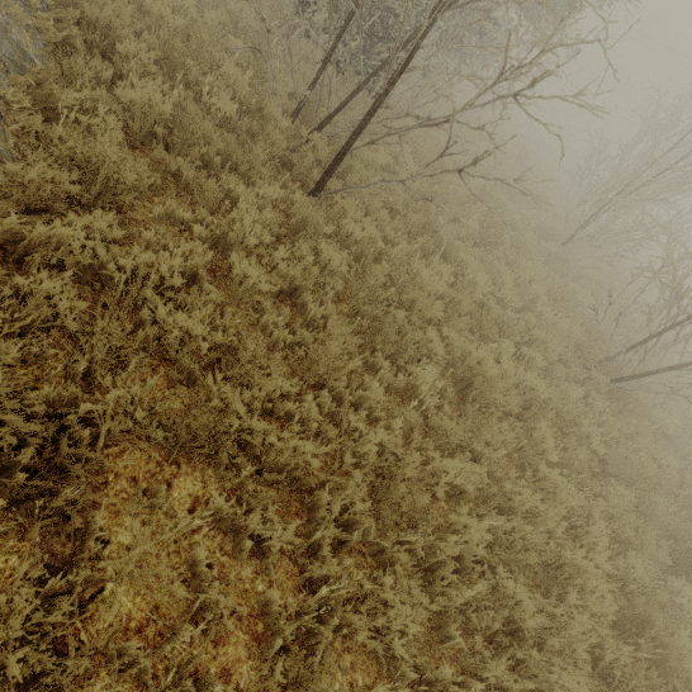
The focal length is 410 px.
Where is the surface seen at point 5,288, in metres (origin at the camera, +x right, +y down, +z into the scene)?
(-2.34, -0.40, 2.65)

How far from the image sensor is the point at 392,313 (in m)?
5.68

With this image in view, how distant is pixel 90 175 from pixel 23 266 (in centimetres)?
123

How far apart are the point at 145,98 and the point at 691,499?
10.8 m

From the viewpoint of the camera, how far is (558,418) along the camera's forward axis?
6811 millimetres

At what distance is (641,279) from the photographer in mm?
21888

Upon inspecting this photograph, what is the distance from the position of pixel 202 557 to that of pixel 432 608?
6.42 feet

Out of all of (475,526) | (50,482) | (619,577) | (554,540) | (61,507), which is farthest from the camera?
(619,577)

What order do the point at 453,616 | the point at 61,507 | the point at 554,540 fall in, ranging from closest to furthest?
the point at 61,507 → the point at 453,616 → the point at 554,540

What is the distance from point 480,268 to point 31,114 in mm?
7119

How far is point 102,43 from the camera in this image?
202 inches

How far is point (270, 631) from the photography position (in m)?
2.85

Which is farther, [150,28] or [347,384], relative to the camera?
[150,28]

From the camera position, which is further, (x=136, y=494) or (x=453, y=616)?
(x=453, y=616)

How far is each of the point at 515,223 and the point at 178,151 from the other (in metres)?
10.5

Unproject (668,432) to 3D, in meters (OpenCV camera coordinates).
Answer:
(7.32, 1.98, 9.70)

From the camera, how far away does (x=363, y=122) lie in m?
5.62

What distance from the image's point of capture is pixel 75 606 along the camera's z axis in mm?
2253

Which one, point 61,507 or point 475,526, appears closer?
point 61,507

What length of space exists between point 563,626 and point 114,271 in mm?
5538

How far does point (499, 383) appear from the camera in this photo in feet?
18.7

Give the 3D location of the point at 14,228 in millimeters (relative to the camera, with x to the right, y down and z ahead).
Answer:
(-2552, -903, 2971)

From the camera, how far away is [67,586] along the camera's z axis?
87.3 inches
